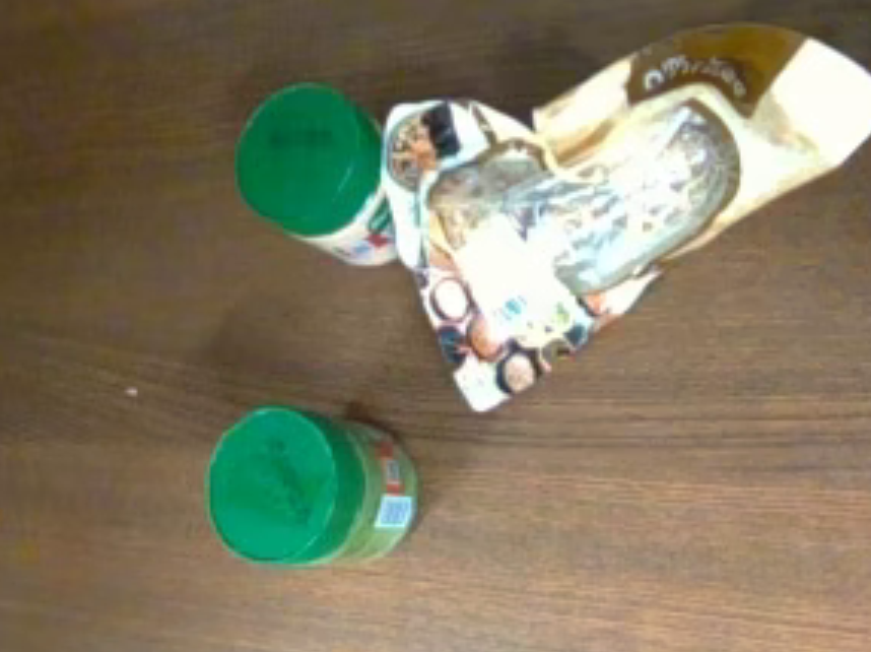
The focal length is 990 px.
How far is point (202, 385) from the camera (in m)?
0.55
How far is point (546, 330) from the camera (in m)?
0.45
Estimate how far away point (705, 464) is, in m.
0.43
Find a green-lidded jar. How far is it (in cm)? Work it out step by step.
Position in the image: (312, 476)
Edges: (208, 487), (415, 487)
Size in the image = 415 - 208 = 207 px
Real size ≈ 9.4 cm
Distance from the camera = focal length × real size / size in the image = 990 × 9.4 / 207 = 45.0 cm
